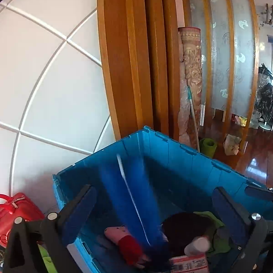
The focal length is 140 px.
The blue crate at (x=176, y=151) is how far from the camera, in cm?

46 cm.

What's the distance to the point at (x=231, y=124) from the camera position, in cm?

247 cm.

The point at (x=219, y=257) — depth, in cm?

30 cm.

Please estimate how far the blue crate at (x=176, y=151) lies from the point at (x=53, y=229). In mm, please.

439 mm.

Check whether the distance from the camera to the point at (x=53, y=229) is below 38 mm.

No.

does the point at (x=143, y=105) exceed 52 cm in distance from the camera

Yes.

